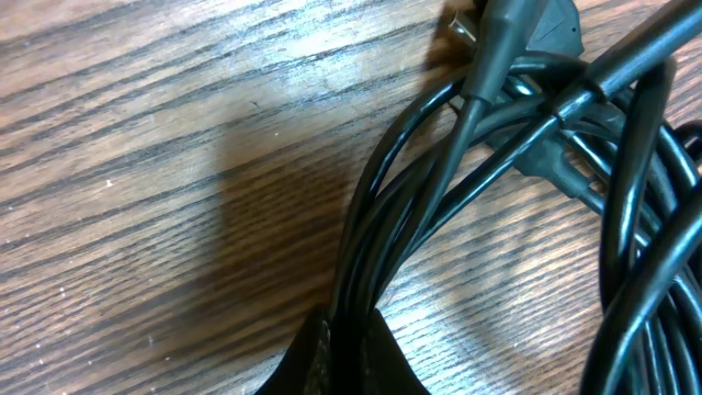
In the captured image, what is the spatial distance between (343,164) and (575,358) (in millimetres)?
98

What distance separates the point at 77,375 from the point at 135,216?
4.5 centimetres

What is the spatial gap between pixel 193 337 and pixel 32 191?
0.169 ft

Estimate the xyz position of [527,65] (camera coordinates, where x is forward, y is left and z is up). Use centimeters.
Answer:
(8.2, -4.1, 3.1)

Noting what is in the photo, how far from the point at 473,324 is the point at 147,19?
11.6 cm

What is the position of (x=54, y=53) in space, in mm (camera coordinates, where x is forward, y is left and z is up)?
(79, 66, 32)

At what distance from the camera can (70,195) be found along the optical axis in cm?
8.4

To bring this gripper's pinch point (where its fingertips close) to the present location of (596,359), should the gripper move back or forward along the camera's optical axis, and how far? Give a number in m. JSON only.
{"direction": "back", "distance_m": 0.031}

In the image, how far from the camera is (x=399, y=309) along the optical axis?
101 millimetres

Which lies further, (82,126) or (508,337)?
(508,337)

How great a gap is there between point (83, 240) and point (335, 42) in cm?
7.8

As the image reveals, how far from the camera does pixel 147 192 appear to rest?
86 mm

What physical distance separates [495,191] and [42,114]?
0.113 meters

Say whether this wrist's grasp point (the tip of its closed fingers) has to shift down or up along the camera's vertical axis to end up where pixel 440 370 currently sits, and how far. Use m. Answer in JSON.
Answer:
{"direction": "down", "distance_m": 0.018}

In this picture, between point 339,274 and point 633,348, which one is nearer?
point 633,348

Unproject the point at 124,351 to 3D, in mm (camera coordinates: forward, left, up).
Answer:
(91, 59, -40)

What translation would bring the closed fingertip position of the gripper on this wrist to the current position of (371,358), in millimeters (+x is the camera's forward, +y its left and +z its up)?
(-29, -5, 4)

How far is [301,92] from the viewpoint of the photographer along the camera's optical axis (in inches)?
3.46

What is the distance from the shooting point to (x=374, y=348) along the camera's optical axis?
0.070 meters

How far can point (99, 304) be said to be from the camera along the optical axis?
0.089m

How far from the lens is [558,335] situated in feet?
0.364

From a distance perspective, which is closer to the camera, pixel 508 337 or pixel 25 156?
pixel 25 156

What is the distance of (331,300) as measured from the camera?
8.9 cm

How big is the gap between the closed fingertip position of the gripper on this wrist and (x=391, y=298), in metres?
0.014

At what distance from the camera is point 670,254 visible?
0.209 ft
